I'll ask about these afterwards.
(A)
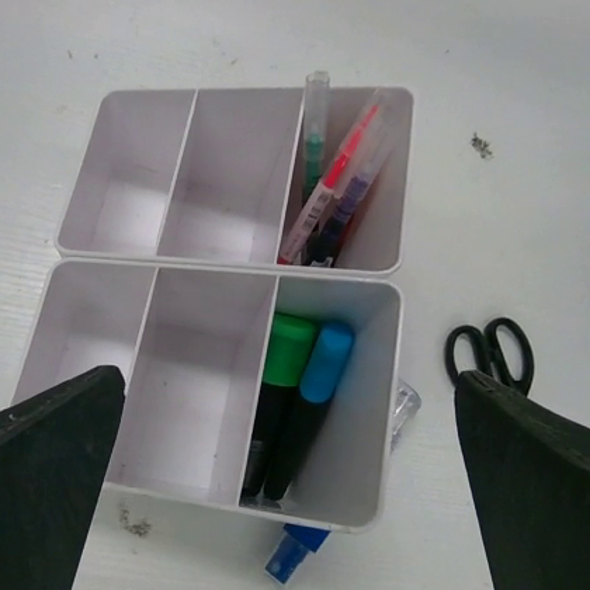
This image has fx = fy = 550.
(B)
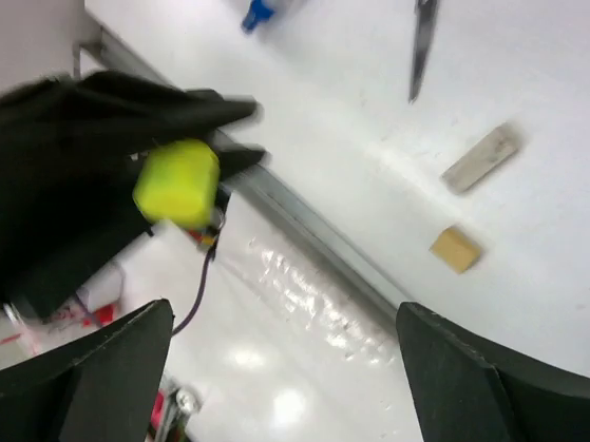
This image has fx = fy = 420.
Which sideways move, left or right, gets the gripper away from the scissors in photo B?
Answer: Left
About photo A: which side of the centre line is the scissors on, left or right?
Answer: Right
